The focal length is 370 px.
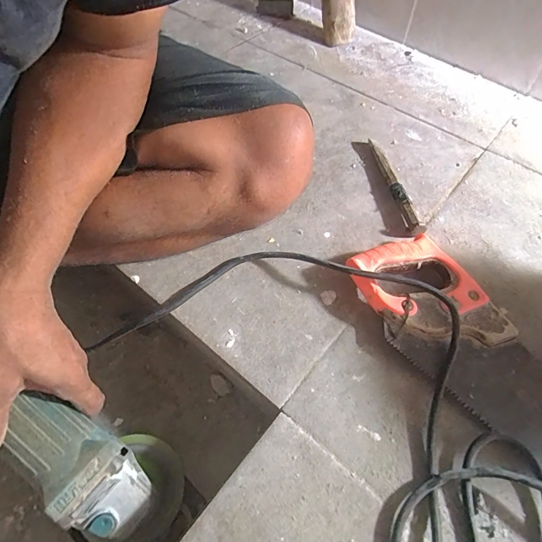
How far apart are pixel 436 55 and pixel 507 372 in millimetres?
626

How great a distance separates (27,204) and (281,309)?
0.250 m

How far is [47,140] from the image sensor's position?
0.979 feet

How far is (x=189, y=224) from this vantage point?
14.72 inches

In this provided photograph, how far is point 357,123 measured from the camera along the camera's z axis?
588 mm

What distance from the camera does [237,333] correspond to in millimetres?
389

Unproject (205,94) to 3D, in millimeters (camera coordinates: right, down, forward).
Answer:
(-61, -165, 344)

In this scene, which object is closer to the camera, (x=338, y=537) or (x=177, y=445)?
(x=338, y=537)

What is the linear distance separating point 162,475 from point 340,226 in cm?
34.9

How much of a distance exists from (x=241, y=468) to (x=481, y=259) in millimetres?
360

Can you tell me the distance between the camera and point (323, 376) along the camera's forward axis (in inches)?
14.41

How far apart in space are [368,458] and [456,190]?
1.237 ft

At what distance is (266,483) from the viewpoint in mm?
315

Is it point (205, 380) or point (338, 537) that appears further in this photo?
point (205, 380)

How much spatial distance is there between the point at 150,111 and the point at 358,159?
1.040 ft

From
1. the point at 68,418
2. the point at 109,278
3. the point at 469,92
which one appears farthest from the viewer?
the point at 469,92

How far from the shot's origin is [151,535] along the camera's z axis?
37.8 centimetres

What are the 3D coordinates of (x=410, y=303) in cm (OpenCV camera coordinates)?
(14.4, 3.4, 37.8)

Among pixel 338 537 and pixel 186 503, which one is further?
pixel 186 503

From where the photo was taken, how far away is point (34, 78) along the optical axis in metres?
0.299

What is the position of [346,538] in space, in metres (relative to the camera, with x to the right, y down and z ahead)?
(0.060, 0.212, 0.294)

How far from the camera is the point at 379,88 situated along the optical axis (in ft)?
2.140

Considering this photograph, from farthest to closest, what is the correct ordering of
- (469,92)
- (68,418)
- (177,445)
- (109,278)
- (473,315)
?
(469,92), (109,278), (177,445), (473,315), (68,418)
